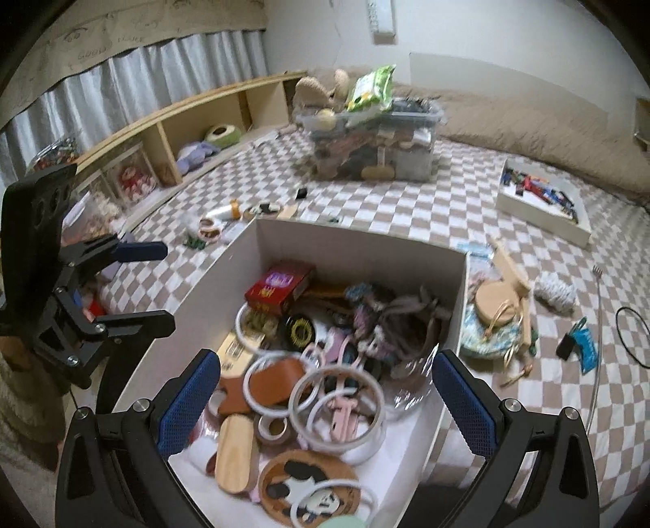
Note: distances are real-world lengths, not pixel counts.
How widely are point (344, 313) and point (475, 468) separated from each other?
9.45 inches

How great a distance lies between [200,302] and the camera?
10.27 inches

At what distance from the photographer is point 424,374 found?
0.691 ft

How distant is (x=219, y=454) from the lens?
0.631ft

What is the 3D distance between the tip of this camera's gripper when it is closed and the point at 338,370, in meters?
0.125

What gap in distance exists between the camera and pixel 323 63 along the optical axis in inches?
41.22

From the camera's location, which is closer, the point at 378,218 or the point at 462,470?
the point at 462,470

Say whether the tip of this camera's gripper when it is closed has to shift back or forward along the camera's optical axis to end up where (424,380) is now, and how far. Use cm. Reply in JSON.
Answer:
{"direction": "forward", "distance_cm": 7.7}

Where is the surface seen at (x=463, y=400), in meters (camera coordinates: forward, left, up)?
(0.075, -0.050, -0.045)

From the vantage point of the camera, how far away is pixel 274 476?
0.582 ft

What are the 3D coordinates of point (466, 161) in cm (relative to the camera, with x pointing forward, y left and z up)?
(68.0, -46.6, 39.4)

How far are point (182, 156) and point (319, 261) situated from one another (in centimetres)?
83.6

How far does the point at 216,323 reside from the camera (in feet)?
0.950

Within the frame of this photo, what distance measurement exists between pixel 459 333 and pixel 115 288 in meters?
0.655

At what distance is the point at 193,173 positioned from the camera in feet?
2.547

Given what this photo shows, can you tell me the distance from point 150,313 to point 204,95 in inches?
36.25

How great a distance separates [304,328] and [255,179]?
595 millimetres

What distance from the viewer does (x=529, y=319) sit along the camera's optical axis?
10.06 inches

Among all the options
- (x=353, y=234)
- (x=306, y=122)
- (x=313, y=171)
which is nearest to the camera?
(x=353, y=234)

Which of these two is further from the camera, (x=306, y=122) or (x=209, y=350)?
(x=306, y=122)

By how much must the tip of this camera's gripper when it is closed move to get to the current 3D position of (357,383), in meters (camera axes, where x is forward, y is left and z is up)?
(0.111, -0.029, -0.070)

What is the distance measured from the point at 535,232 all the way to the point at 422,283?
410 millimetres

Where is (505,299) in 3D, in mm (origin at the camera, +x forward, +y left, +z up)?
(279, -242, -27)

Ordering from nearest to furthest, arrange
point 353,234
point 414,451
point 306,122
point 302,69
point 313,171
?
point 414,451 → point 353,234 → point 306,122 → point 313,171 → point 302,69

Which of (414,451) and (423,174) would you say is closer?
(414,451)

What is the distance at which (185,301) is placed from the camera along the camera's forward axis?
0.785 ft

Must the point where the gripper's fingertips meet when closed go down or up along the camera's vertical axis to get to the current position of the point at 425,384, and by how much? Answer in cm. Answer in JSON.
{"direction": "down", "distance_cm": 6.0}
